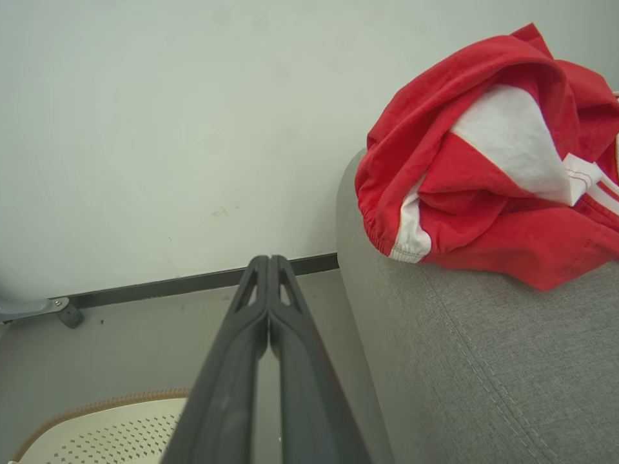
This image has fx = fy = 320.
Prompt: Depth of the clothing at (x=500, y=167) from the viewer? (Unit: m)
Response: About 0.197 meters from the camera.

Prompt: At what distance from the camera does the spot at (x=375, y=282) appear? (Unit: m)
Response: It's 0.361 meters away.

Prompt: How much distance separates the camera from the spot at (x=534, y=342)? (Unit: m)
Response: 0.216 meters, roughly.

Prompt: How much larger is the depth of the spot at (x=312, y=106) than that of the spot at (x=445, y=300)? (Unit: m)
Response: Around 0.284 meters, I think.

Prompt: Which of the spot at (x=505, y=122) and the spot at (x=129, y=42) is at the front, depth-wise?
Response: That's the spot at (x=505, y=122).

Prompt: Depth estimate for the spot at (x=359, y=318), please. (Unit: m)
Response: The camera is 0.450 meters from the spot at (x=359, y=318).

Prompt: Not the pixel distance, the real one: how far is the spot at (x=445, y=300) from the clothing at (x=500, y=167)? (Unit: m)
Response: Best guess: 0.113 meters.

